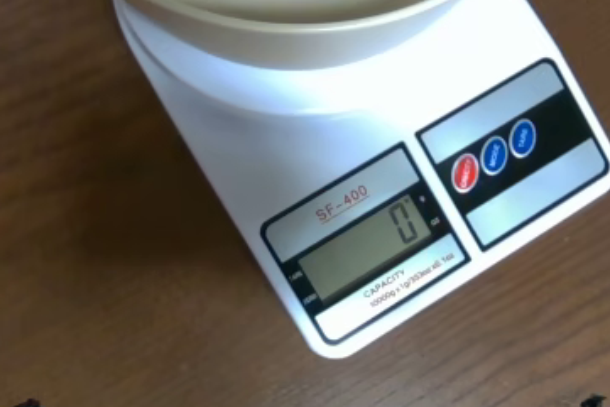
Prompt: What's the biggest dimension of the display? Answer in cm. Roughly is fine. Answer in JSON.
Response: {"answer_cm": 5}

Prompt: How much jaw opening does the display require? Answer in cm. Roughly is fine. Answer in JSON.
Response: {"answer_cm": 2}

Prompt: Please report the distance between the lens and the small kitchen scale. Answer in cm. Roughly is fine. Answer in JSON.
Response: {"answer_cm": 22}

